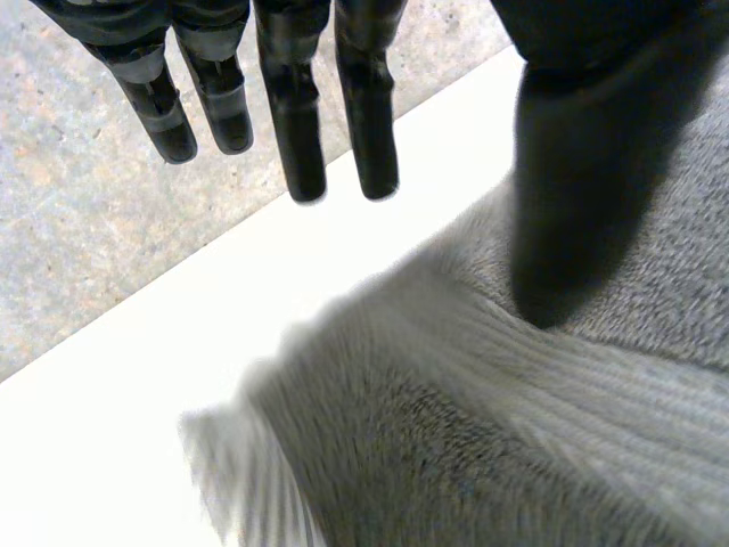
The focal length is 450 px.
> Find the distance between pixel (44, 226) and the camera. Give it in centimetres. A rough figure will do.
It's 44 cm away.
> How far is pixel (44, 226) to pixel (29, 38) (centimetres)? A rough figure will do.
roughly 17 cm
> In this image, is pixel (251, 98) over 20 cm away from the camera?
Yep
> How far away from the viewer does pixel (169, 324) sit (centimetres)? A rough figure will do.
That's 36 cm.
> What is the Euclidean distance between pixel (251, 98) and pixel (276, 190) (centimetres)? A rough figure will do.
11 cm or so.
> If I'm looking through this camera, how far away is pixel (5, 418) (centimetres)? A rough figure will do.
36 cm or so.
